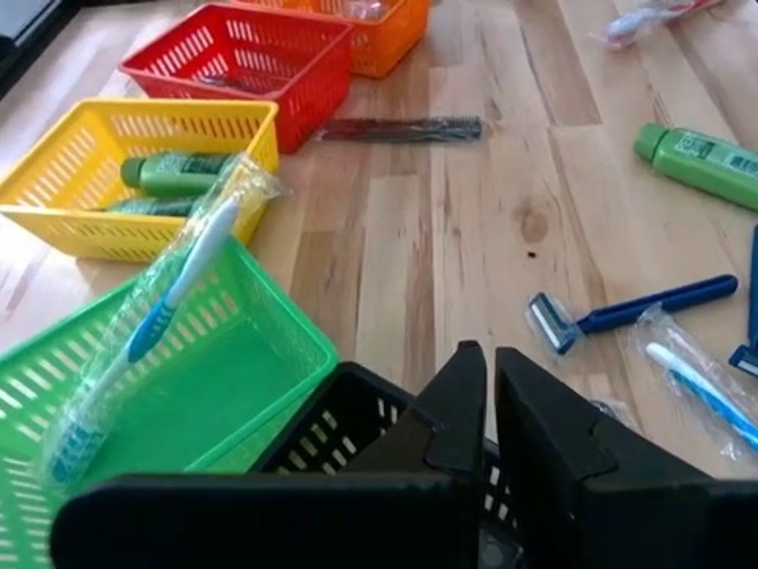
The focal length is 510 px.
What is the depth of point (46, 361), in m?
0.245
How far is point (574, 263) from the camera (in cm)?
31.5
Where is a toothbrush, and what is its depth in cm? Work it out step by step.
Position in the image: (82, 437)
Endpoints: (53, 480), (224, 201)
Span in pixels = √((224 - 53)² + (480 - 201)²) = 327 px
Actual span ≈ 15.6 cm
Distance = focal length · actual span / span in pixels = 510 · 15.6 / 327 = 24.3 cm
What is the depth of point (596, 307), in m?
0.293
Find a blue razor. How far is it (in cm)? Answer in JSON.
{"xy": [605, 318], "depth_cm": 28.0}
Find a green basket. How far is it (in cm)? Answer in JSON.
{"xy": [240, 361], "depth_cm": 28.7}
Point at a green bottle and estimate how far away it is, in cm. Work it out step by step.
Position in the image: (697, 158)
Endpoints: (704, 190), (721, 141)
Span in pixels = √((721 - 704)² + (190 - 141)²) = 52 px
Actual span ≈ 3.4 cm
Distance = focal length · actual span / span in pixels = 510 · 3.4 / 52 = 33.3 cm
